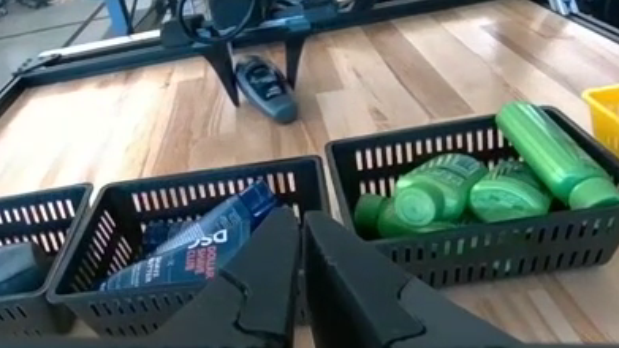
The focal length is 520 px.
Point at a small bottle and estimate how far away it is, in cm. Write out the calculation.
Location: (510, 196)
Opposite edges: (471, 195), (541, 186)
Size in pixels = √((541 − 471)² + (195 − 186)²) = 71 px
True size ≈ 4.0 cm
Depth = focal length × true size ÷ size in pixels = 520 × 4.0 ÷ 71 = 29.3 cm
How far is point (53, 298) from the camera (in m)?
0.28
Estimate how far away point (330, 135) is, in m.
0.49
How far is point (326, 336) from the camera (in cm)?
8.4
